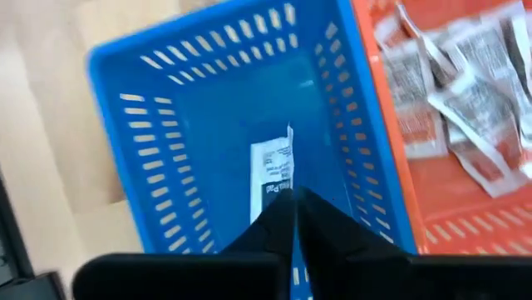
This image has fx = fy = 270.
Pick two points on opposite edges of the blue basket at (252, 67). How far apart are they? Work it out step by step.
Physical size ≈ 11.3 cm
Edges: (122, 181), (380, 110)
Size in pixels = √((380 − 122)² + (181 − 110)²) = 268 px
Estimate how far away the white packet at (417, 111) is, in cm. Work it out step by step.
Physical size ≈ 6.2 cm
Edges: (401, 45), (429, 157)
Size in pixels = √((429 − 401)² + (157 − 45)²) = 115 px
Depth = focal length × physical size ÷ size in pixels = 270 × 6.2 ÷ 115 = 14.6 cm
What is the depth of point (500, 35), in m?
0.132
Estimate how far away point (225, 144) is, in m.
0.169
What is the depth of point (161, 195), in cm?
13.6
